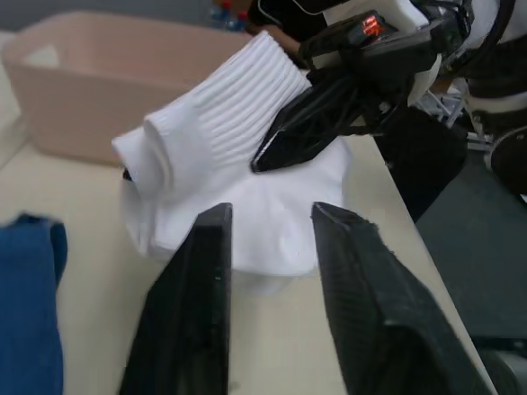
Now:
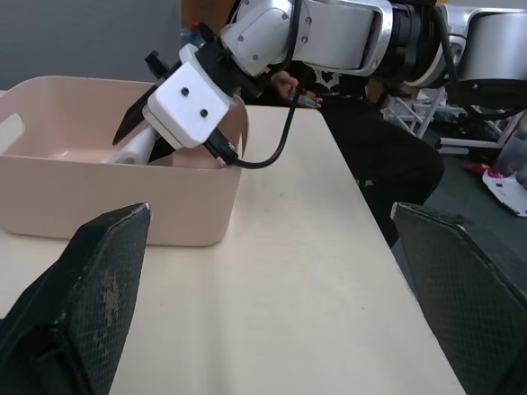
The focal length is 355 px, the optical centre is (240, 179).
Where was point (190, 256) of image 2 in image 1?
hidden
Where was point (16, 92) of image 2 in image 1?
[53, 24]
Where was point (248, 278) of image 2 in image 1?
hidden
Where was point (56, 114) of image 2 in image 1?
[89, 52]
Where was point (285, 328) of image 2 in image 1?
hidden
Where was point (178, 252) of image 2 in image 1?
hidden
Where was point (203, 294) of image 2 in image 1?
hidden
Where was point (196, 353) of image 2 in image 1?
hidden
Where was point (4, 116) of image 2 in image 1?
[42, 44]
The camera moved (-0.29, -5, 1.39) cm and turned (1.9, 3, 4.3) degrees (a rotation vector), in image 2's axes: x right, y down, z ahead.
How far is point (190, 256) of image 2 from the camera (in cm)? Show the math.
Match in image 1: hidden, so can't triangulate
Depth by eye ~ 32.6 cm
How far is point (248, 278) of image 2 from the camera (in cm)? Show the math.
Match in image 1: hidden, so can't triangulate
Depth by eye ~ 31.1 cm
